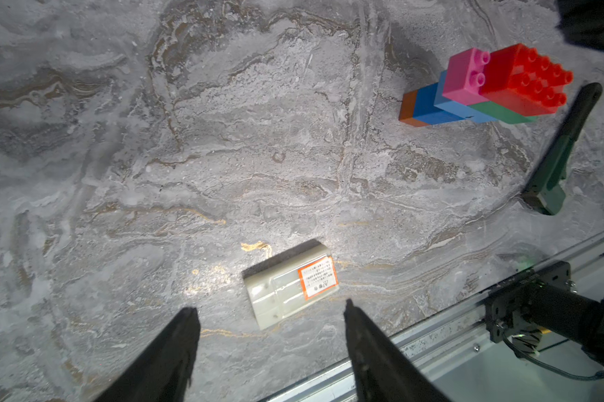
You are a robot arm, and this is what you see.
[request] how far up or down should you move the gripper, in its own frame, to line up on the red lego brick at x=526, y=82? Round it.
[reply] Shift 8 cm up.
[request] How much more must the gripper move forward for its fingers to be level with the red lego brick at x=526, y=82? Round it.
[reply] 13 cm along the approach axis.
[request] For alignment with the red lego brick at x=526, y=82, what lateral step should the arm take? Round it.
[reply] Just about 19 cm right.
